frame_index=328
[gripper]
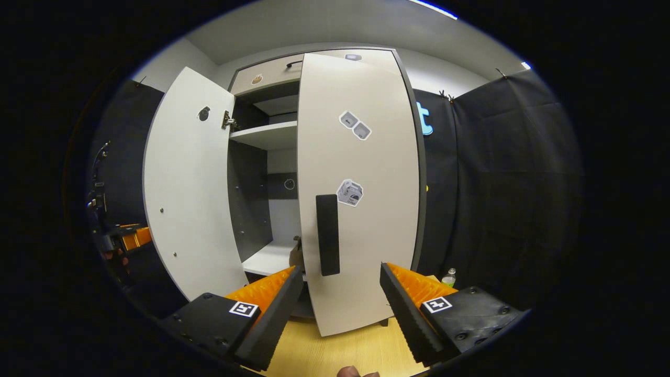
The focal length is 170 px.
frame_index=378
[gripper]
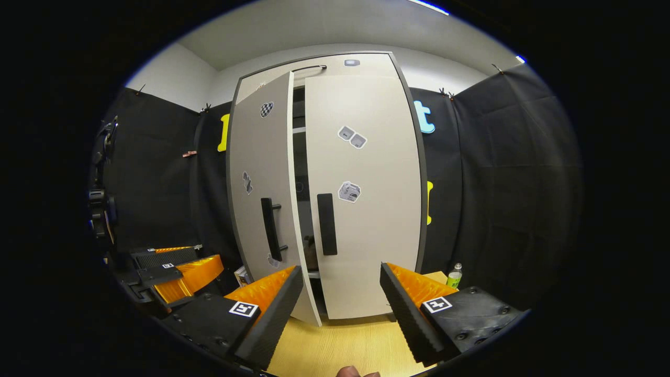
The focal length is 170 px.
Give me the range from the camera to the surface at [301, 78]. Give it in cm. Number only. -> 38.4
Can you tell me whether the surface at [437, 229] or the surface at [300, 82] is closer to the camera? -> surface at [300, 82]
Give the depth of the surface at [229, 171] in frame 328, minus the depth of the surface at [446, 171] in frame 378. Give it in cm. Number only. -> -58.3
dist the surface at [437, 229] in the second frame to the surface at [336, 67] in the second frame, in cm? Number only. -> 121.5
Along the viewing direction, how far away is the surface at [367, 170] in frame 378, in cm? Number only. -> 36.3
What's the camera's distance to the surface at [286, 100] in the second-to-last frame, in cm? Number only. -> 50.3
